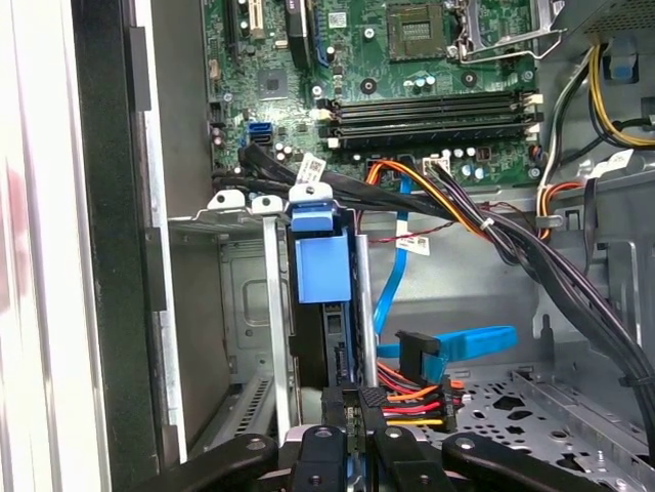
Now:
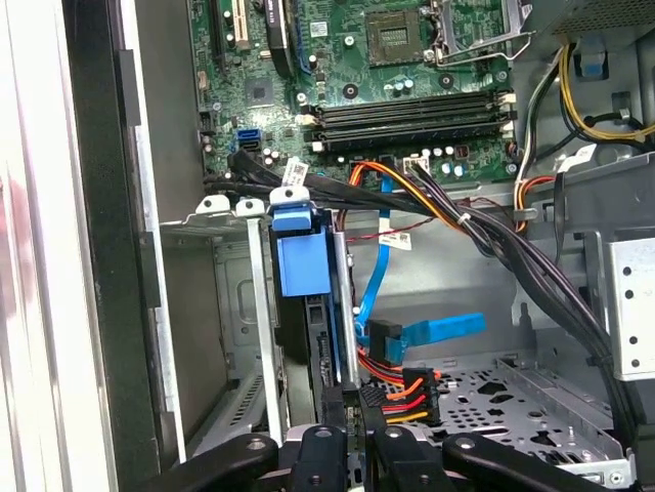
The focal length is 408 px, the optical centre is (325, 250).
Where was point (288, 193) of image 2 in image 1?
[309, 190]
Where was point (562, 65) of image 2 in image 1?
[592, 66]
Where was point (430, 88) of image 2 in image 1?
[452, 86]
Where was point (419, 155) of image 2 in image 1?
[439, 155]
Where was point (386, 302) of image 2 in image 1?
[398, 309]
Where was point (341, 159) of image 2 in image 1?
[357, 157]
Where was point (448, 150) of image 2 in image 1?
[470, 151]
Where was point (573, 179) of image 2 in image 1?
[604, 187]
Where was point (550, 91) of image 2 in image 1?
[577, 93]
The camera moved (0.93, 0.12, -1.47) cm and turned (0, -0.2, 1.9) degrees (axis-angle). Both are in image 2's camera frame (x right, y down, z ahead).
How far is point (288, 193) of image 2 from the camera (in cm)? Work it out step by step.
Same point in image 1: (309, 190)
Lens distortion: small
With the camera's turn undone = (309, 190) rotated by (0, 0.2, -1.9) degrees = (308, 191)
Shift in x = 308 - 288 = 20 px
Pixels from centre = 308 - 325 = -17 px
Depth = (focal length * move right - pixels from centre * move ahead) / shift = (408 * 0.93 - (-17) * (-1.47)) / 20 = (379.44 - 24.99) / 20 = 354.45 / 20 = 17.7 cm
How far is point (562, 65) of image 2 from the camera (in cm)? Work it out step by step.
Same point in image 1: (592, 66)
Lens distortion: small
With the camera's turn undone = (592, 66) rotated by (0, 0.2, -1.9) degrees = (588, 57)
Shift in x = 588 - 562 = 26 px
Pixels from centre = 588 - 325 = 263 px
Depth = (focal length * move right - pixels from centre * move ahead) / shift = (408 * 0.93 - 263 * (-1.47)) / 26 = (379.44 - (-386.61)) / 26 = 766.05 / 26 = 29.5 cm
